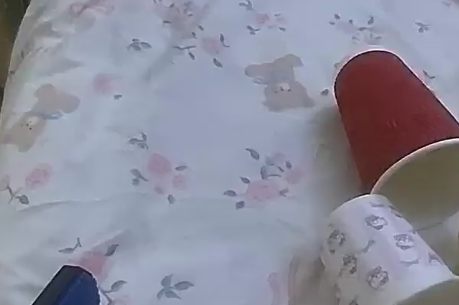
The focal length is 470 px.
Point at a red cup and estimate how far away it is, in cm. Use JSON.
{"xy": [411, 149], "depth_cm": 27.2}
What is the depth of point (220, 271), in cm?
27.7
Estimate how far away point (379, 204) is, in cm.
26.8
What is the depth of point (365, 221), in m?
0.257
